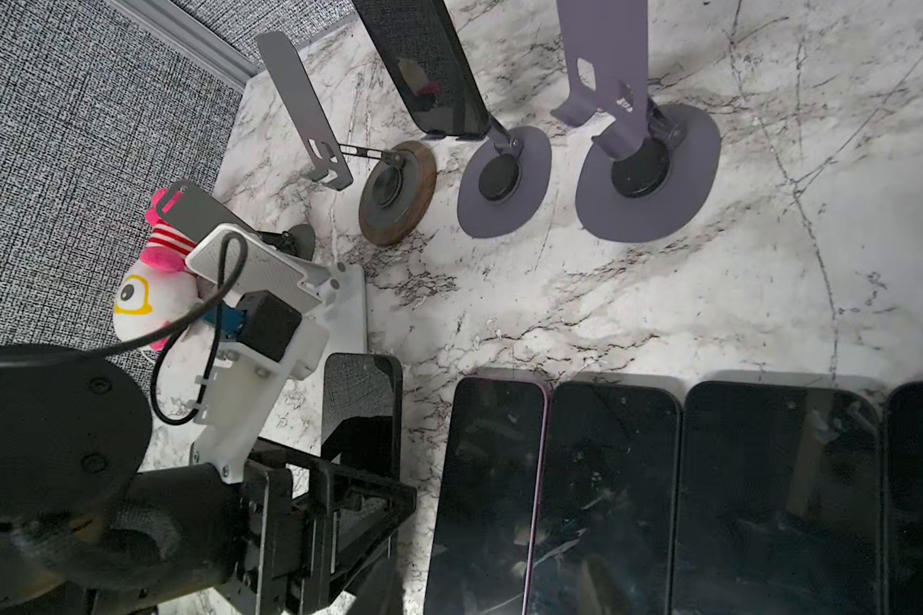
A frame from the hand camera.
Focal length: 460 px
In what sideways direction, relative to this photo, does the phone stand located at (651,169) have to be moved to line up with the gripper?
left
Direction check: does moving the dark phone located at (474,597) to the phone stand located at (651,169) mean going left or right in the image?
right
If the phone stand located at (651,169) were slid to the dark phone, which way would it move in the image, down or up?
down
